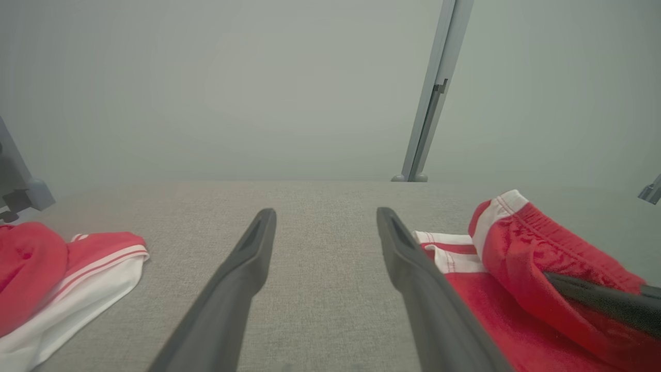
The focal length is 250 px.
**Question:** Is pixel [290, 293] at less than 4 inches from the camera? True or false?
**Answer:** false

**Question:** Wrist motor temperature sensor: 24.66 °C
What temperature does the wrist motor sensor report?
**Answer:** The wrist motor sensor reports 24.66 °C.

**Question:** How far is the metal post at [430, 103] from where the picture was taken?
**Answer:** The camera is 26.0 inches from the metal post at [430, 103].

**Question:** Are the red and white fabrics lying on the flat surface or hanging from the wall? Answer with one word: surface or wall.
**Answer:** Surface

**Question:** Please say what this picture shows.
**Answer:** Two grey gripper fingers reach over a plain greyish surface with red and white cloth on the left and right, and a dark tool touches the cloth on the right.

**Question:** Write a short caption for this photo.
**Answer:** Gripper fingers between red and white fabrics

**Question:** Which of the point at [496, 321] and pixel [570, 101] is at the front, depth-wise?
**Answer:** That's the point at [496, 321].

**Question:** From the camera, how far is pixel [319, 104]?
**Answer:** About 24.0 inches.

